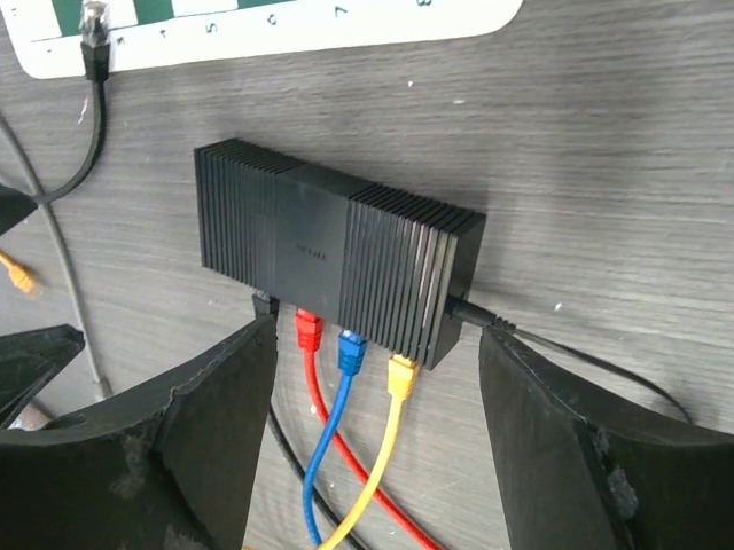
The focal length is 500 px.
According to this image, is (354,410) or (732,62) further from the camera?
(354,410)

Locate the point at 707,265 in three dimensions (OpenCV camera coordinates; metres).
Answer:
(0.117, -0.003, 0.165)

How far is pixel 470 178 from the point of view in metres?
0.199

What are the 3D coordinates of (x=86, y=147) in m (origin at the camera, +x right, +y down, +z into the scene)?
(-0.186, -0.085, 0.334)

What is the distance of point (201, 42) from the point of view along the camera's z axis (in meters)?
0.244

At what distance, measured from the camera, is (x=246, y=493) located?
12.0cm

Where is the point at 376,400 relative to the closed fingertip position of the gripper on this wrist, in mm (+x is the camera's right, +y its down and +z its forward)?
(4, 53, 129)

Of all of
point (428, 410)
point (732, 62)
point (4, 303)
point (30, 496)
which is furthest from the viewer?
point (4, 303)

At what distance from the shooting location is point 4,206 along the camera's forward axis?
0.771ft

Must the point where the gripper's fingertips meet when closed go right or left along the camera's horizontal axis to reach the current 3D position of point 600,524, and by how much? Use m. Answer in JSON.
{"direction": "right", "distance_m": 0.029}

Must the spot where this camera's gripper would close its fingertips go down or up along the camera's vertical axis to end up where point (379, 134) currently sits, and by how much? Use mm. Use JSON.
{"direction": "up", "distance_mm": 78}

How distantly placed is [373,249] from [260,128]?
9.3cm

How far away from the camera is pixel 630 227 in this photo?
174 millimetres

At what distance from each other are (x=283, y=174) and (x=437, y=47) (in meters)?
0.082

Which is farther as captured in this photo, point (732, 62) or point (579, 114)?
point (579, 114)

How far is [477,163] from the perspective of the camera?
195mm

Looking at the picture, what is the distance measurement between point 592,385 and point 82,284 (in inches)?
16.74

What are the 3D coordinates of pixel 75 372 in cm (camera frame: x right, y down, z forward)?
(-28.7, 9.7, 49.5)

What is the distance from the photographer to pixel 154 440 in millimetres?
74

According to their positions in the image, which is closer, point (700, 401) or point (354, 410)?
point (700, 401)

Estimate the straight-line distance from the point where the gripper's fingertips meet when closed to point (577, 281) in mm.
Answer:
93

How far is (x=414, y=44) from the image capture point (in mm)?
190

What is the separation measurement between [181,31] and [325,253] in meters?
0.137

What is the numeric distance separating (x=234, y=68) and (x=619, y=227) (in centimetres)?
18.9

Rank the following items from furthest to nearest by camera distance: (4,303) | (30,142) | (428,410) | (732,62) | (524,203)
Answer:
(4,303) → (30,142) → (428,410) → (524,203) → (732,62)

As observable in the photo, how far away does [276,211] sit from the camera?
0.741ft

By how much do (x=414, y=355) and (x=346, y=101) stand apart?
115 mm
